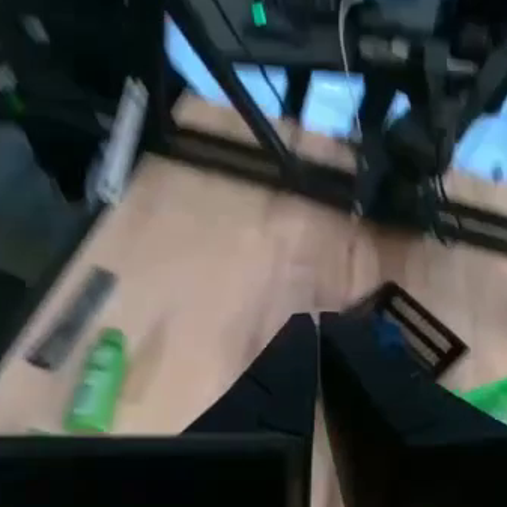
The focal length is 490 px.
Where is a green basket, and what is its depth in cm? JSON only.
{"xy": [501, 397], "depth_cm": 47.6}
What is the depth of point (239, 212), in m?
0.655
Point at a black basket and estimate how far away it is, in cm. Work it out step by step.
Pixel: (435, 345)
Edges: (367, 296), (456, 360)
Size in the image = √((456 − 367)² + (360 − 296)²) = 110 px
Actual size ≈ 11.3 cm
Distance from the camera = focal length × actual size / size in the image = 490 × 11.3 / 110 = 50.3 cm
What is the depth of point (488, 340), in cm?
57.8
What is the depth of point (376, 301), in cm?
55.2
